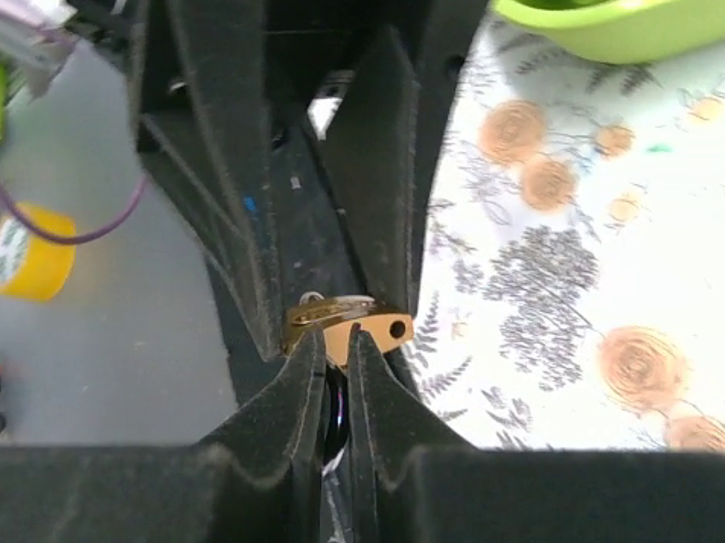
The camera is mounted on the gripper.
Of the two, the spot at 457,200 and the spot at 704,192, which is closest to the camera?
A) the spot at 457,200
B) the spot at 704,192
Answer: B
Of the two, the spot at 425,22 and the spot at 518,110, which is closest to the camera?
A) the spot at 518,110
B) the spot at 425,22
Answer: B
Of the two, the spot at 306,168 and the spot at 404,93, which is closest to the camera?
A) the spot at 404,93
B) the spot at 306,168
Answer: A
Estimate the distance from the camera to the spot at 348,75.
A) 19.0 cm
B) 11.4 cm
C) 31.6 cm
D) 6.9 cm
Answer: A
